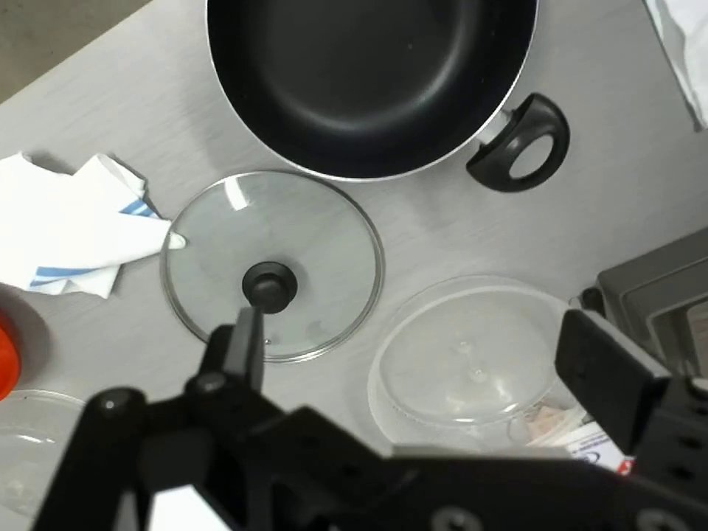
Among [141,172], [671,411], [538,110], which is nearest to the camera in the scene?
[671,411]

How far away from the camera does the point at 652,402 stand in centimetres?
12.8

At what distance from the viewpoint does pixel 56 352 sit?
63.8cm

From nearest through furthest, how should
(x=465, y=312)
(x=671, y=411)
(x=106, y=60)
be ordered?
1. (x=671, y=411)
2. (x=106, y=60)
3. (x=465, y=312)

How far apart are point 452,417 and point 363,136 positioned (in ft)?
1.275

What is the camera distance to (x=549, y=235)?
2.002 feet

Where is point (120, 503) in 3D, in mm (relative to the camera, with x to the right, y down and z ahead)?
(-36, 36, 80)

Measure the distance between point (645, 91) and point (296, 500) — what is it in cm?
57.3

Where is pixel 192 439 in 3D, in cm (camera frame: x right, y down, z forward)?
(-3.3, 3.6, 10.8)

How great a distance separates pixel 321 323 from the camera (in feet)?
2.105

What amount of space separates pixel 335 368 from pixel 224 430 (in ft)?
1.906

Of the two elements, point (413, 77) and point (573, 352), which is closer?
point (573, 352)

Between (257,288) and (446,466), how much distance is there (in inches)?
18.59

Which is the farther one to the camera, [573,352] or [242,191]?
[242,191]

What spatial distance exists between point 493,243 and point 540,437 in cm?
29.0

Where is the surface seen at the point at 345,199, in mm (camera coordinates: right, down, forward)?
(-10, -70, 571)

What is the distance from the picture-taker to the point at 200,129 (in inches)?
20.86

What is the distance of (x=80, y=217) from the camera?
0.517 metres

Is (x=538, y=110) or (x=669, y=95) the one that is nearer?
(x=538, y=110)

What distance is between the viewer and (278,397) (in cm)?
69.1

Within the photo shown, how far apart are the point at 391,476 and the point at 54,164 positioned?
0.565m

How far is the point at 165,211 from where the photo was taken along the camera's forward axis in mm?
566

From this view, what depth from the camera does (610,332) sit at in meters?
0.147
